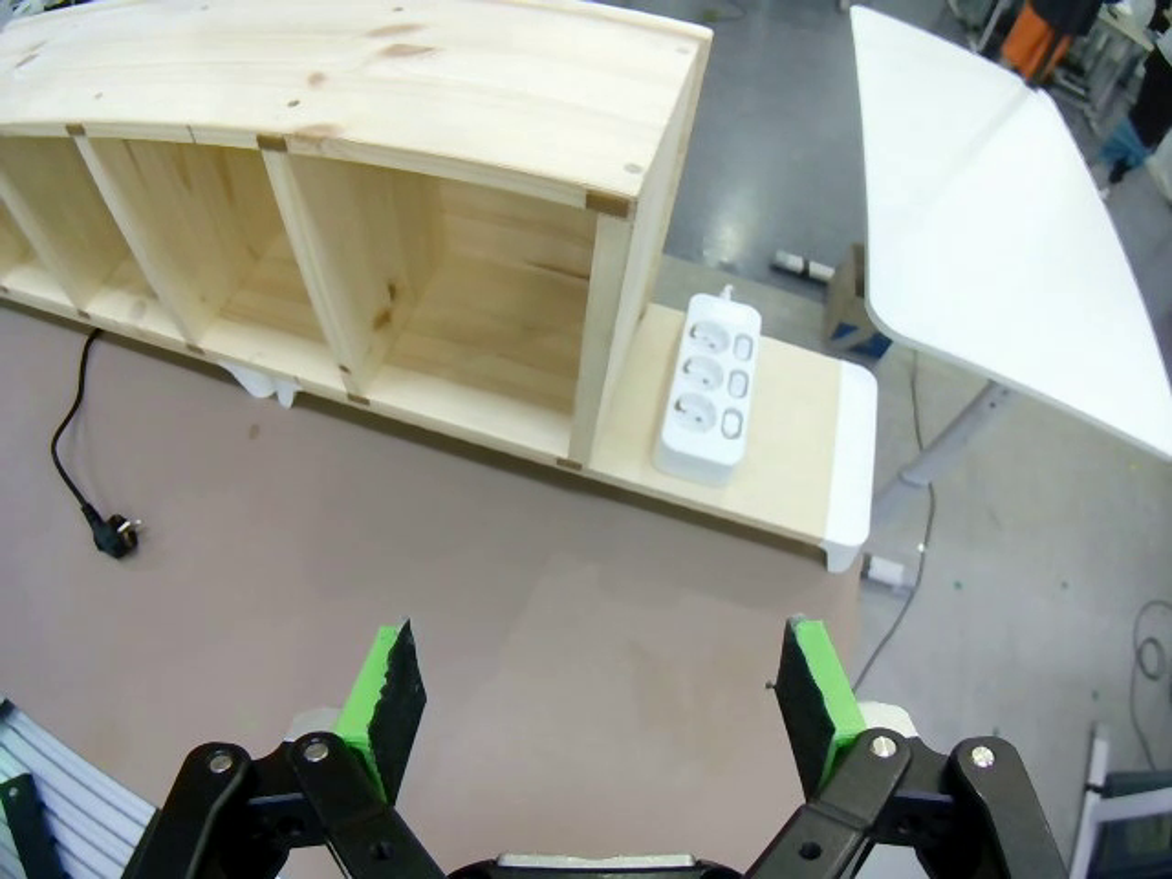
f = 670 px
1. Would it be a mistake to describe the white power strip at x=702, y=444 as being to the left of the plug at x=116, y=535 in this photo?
yes
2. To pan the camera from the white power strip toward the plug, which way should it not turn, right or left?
right
